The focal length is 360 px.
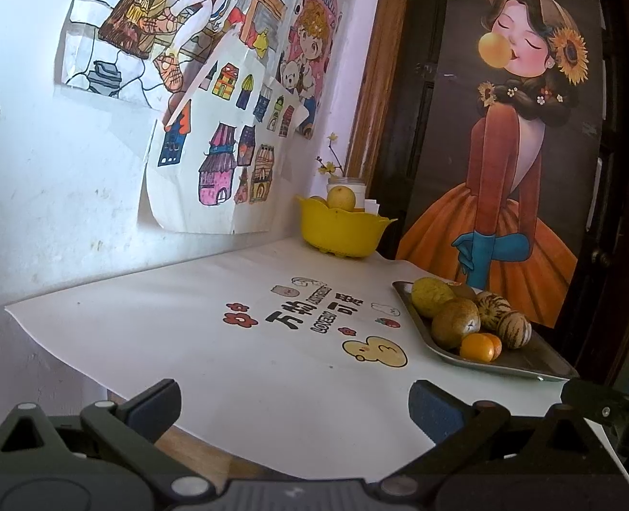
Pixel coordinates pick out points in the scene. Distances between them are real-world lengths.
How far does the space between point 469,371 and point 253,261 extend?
33.9 centimetres

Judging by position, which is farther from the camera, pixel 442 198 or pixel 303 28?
pixel 442 198

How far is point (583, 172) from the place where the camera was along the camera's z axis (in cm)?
87.7

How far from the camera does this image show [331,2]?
2.091 feet

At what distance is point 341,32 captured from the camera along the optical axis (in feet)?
2.52

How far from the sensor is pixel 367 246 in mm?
724

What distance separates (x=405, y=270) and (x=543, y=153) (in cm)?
64.2

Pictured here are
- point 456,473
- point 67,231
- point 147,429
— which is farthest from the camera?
point 67,231

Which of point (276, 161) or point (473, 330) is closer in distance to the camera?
point (473, 330)

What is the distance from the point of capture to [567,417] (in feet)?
0.24

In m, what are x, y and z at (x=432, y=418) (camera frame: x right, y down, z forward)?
(0.042, 0.056, 0.111)

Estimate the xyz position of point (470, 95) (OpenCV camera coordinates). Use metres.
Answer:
(0.476, -0.498, 0.940)

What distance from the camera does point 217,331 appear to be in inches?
10.51

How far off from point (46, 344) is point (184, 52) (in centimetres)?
31.0

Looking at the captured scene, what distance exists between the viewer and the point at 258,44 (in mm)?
445

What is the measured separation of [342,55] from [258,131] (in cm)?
46.5

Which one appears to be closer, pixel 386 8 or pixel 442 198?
pixel 386 8

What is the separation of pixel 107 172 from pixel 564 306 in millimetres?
1217

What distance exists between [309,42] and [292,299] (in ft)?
1.70

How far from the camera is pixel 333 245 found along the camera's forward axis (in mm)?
705

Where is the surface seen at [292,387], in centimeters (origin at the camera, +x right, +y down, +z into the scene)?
(-1.4, 8.4, 21.8)

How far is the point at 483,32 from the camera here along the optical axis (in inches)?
35.17

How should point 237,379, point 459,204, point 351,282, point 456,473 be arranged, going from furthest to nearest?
point 459,204, point 351,282, point 237,379, point 456,473
